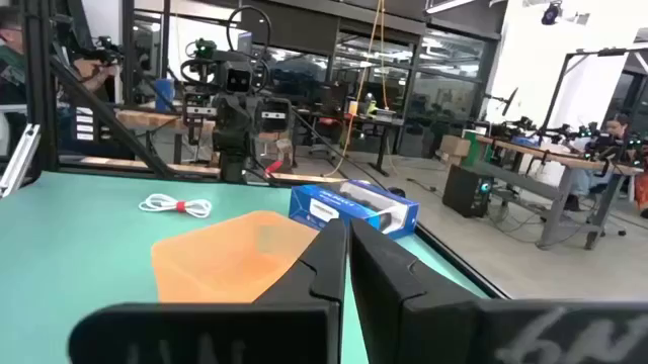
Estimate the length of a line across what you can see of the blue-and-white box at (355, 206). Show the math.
Physical size ≈ 24.0 cm
Edge pixels: (290, 199), (416, 214)
Apparent size = √((416 − 290)² + (214 − 199)²) = 127 px
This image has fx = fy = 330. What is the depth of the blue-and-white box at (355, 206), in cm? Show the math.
Depth = focal length × physical size ÷ apparent size = 330 × 24.0 ÷ 127 = 62.4 cm
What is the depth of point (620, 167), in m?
2.39
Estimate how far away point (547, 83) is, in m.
4.19
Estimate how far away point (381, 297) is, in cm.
7.2
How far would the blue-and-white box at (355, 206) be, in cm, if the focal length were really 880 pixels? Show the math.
Depth = focal length × physical size ÷ apparent size = 880 × 24.0 ÷ 127 = 166.3 cm
